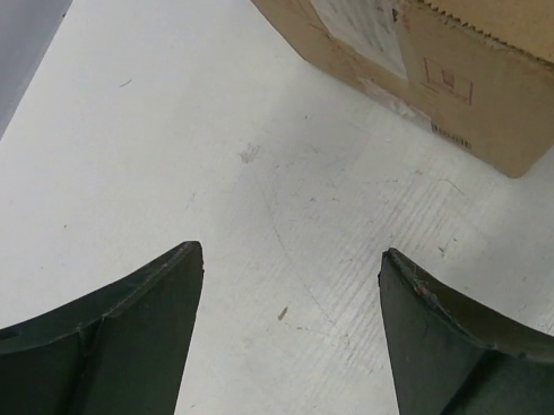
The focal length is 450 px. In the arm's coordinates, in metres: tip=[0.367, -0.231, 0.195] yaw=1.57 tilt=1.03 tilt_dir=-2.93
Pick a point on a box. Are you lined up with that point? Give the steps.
Box: at (487, 31)
Going straight down, the gripper lands at: (382, 256)
Error right in the image ≈ 0.064 m
Error up in the image ≈ 0.065 m
Image right, in the arm's axes = (cos(yaw), sin(yaw)) = (cos(1.57), sin(1.57)) = (0.001, 1.000)
Image up, in the arm's axes = (-sin(yaw), cos(yaw)) = (-1.000, 0.001)
Move = error right * image right + error up * image up = 0.064 * (0.001, 1.000) + 0.065 * (-1.000, 0.001) = (-0.065, 0.064) m
New position = tip + move = (0.367, -0.231) + (-0.065, 0.064) = (0.302, -0.167) m
Length of the move = sqrt((-0.065)^2 + 0.064^2) = 0.091 m
Lined up (within 0.02 m)? 0.091 >= 0.02, so no
